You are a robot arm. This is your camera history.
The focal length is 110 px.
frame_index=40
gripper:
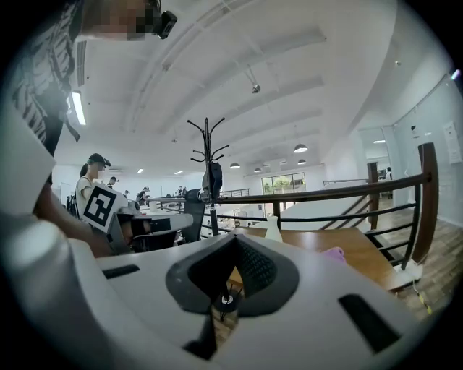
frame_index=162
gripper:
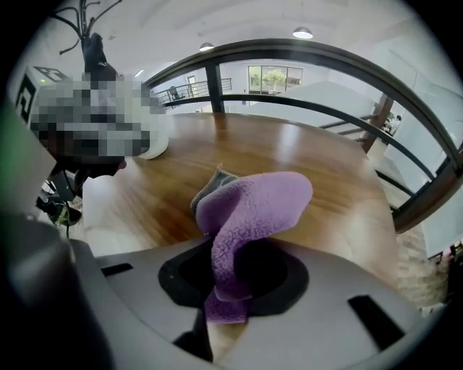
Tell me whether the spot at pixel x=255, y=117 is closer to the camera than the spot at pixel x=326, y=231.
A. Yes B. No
B. No

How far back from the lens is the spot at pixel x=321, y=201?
0.4 feet

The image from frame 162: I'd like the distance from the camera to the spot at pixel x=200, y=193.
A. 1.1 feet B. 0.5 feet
B. 0.5 feet

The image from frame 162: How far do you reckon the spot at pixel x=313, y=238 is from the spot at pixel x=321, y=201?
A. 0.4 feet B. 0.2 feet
B. 0.2 feet

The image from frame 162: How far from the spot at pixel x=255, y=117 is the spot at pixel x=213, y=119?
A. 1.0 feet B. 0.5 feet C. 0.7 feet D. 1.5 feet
B. 0.5 feet

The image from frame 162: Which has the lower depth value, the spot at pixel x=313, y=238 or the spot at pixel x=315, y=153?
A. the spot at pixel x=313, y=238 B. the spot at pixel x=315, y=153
A. the spot at pixel x=313, y=238

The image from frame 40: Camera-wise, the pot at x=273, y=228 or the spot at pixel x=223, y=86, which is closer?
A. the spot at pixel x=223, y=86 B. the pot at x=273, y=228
B. the pot at x=273, y=228

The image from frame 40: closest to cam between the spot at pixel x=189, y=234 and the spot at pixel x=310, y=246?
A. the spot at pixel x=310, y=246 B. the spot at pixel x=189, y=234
A. the spot at pixel x=310, y=246

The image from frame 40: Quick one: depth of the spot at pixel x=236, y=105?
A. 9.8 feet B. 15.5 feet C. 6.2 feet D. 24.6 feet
A. 9.8 feet

